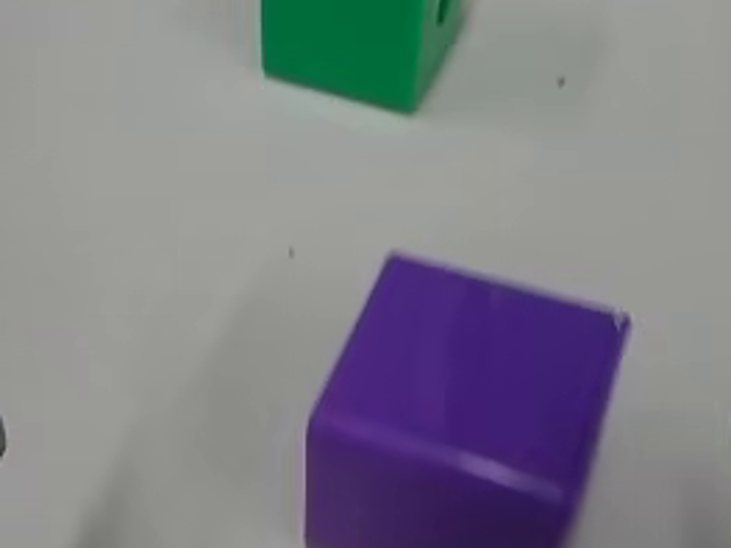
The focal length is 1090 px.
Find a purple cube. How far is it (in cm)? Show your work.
Location: (462, 410)
Edges: (326, 389), (587, 476)
Size in the image = √((587 − 326)² + (476 − 389)²) = 275 px
True size ≈ 2.7 cm
Depth = focal length × true size ÷ size in the image = 1090 × 2.7 ÷ 275 = 10.7 cm
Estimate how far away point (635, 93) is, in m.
0.186
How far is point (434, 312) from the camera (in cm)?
11.9
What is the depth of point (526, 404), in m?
0.111
